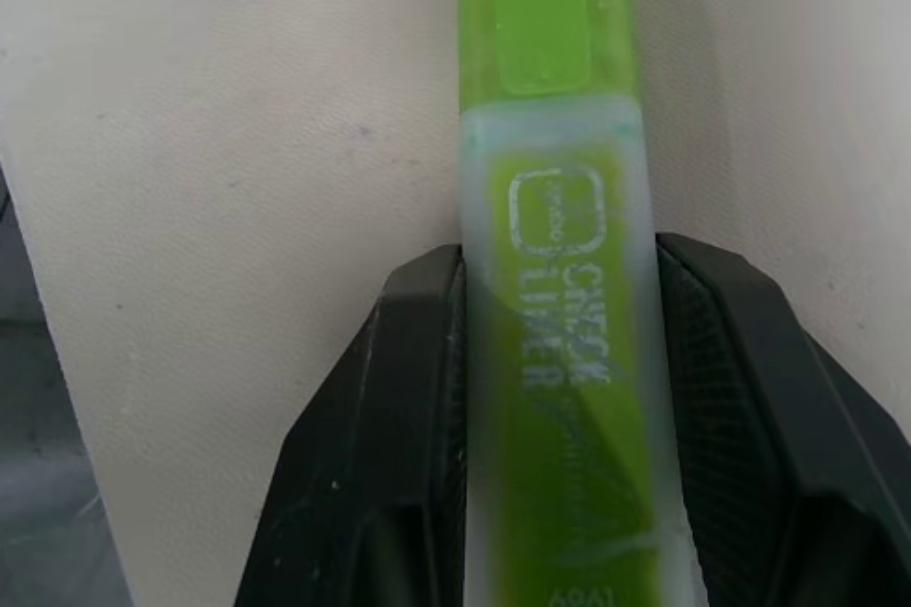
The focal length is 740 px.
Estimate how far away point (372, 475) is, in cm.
6.1
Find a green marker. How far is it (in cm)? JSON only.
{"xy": [579, 553], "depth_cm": 7.7}
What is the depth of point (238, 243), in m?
0.111
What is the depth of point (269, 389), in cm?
10.3
